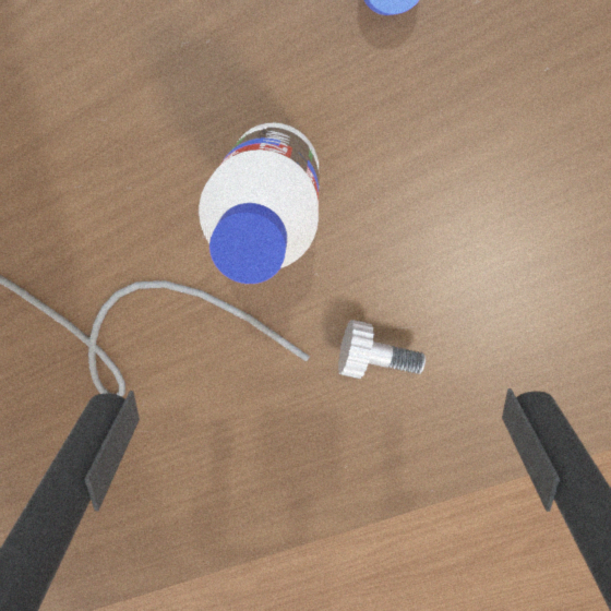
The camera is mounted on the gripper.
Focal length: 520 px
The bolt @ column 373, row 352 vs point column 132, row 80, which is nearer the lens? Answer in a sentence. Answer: Weighing the bolt @ column 373, row 352 against point column 132, row 80 for camera distance, the nearer is point column 132, row 80.
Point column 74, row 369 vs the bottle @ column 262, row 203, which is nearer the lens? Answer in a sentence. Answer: Weighing point column 74, row 369 against the bottle @ column 262, row 203 for camera distance, the nearer is the bottle @ column 262, row 203.
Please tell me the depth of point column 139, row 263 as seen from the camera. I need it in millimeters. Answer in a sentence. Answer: Looking through the camera, point column 139, row 263 is about 353 mm away.
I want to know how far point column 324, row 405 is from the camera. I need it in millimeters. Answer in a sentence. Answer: Along the camera's viewing axis, point column 324, row 405 is 405 mm out.
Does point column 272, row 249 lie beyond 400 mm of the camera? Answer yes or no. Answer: No.
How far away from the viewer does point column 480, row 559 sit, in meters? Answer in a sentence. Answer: Measured from the camera, point column 480, row 559 is 1.634 m away.
